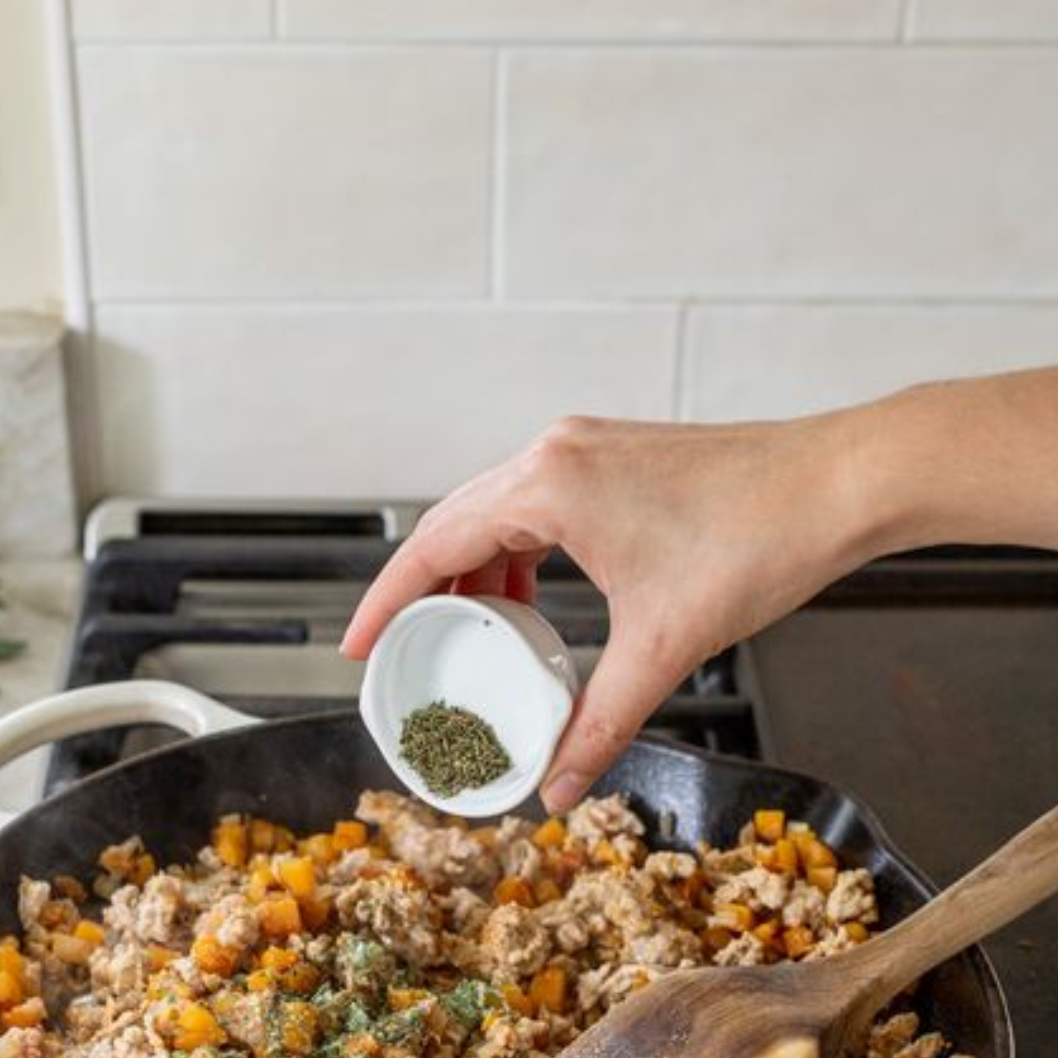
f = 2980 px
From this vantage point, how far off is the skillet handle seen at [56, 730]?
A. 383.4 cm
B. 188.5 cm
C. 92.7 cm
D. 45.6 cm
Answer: C
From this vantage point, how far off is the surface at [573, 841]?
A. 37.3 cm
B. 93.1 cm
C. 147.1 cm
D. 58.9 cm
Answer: B
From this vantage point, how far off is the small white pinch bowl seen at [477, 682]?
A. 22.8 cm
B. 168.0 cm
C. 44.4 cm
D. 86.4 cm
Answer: D
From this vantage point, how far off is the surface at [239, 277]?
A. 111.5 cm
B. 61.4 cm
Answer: A
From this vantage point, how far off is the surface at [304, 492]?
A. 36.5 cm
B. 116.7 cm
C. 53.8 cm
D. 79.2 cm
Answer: B
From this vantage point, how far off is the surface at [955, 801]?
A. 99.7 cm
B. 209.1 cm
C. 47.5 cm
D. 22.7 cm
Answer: A
